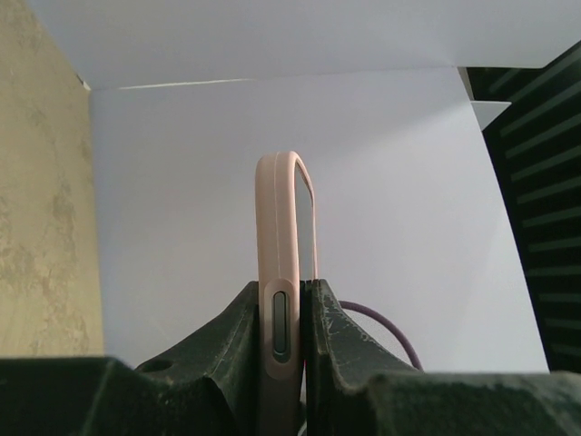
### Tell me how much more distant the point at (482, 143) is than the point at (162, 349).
179 mm.

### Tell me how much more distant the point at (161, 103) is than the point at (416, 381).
863 mm.

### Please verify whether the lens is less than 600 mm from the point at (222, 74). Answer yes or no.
No.

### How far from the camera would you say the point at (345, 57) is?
901 mm.

